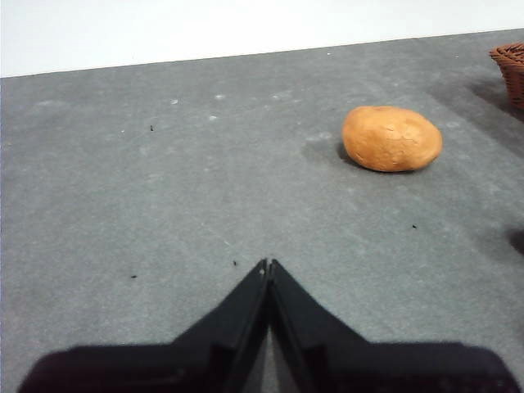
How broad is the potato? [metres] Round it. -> approximately 0.06 metres
